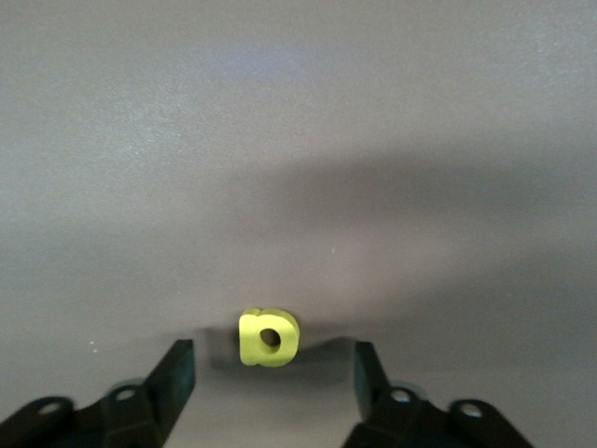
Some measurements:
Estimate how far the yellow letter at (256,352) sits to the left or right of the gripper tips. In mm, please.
My estimate is 8 mm left.
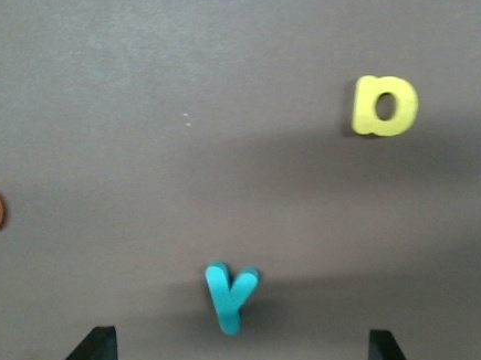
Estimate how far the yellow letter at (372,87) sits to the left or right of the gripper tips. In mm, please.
My estimate is 51 mm right.
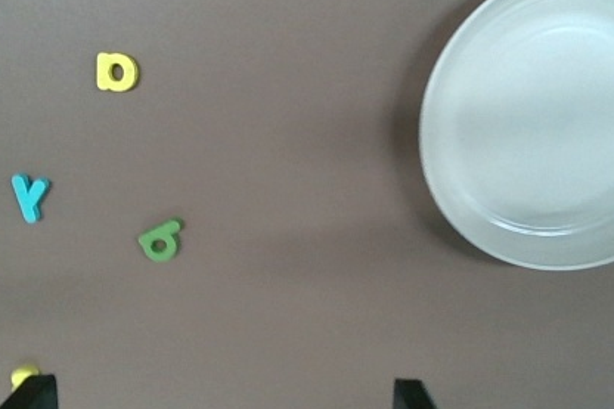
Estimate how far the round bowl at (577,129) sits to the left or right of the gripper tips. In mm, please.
My estimate is 218 mm right.
